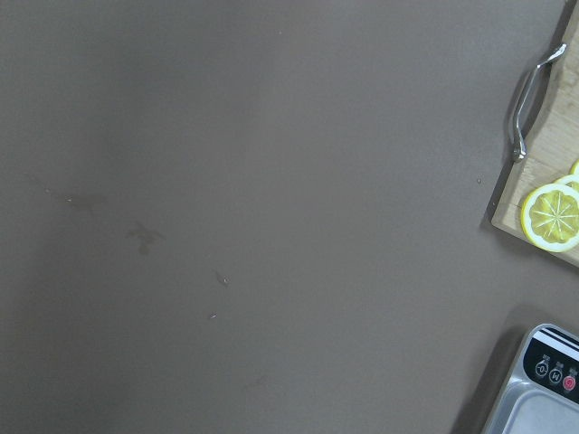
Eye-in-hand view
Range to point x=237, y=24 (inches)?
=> 13.7 inches
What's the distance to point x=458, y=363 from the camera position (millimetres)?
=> 367 millimetres
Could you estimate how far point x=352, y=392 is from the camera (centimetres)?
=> 35.3 centimetres
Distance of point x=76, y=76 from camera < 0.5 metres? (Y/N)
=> Y
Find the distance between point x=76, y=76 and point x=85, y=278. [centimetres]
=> 15.8 centimetres
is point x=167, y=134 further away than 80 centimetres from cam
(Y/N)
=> N
